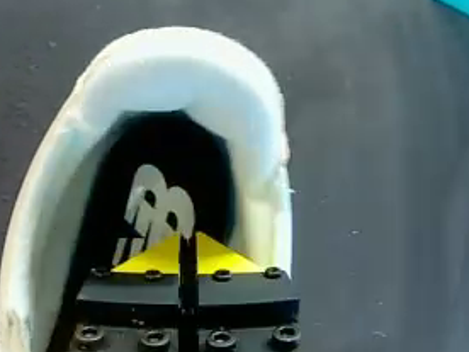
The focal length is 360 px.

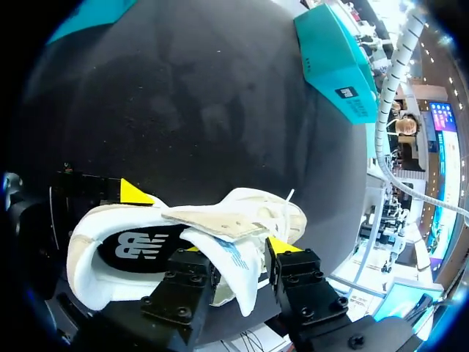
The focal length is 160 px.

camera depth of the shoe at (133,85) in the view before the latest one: 77 millimetres
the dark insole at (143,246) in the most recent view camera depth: 119 millimetres
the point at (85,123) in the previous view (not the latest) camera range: 80 millimetres
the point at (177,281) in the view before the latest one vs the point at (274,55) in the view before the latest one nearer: The point at (177,281) in the view before the latest one
